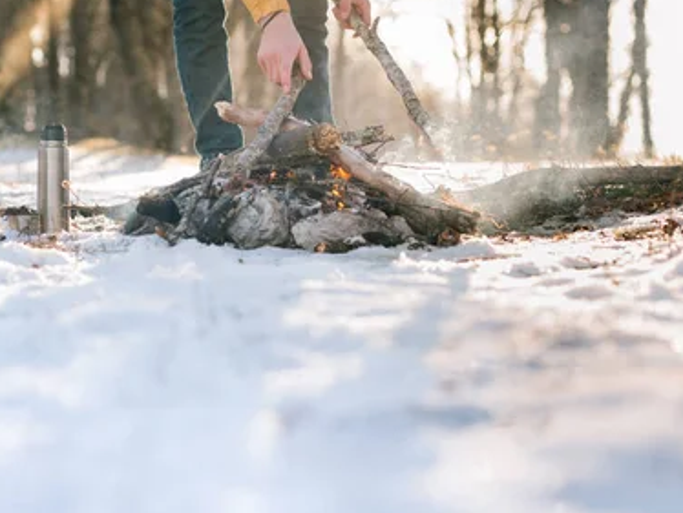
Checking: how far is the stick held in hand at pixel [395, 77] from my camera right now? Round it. 2.3 m
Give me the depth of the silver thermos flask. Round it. 2.5 m
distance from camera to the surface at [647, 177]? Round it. 2.6 m
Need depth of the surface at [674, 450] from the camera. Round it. 1.1 m
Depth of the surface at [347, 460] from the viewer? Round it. 1.1 m
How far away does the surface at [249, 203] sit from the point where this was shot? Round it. 2.1 m
